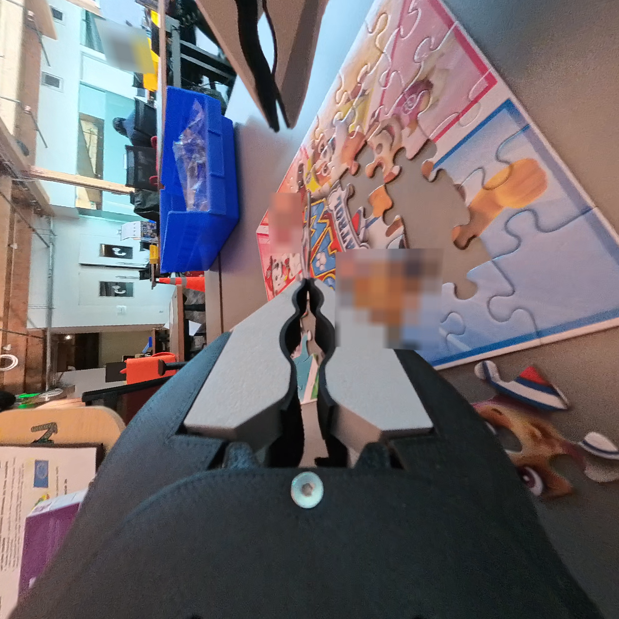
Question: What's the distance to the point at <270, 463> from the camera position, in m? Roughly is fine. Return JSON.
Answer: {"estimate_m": 0.23}

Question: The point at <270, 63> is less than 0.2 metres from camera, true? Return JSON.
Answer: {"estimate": false}

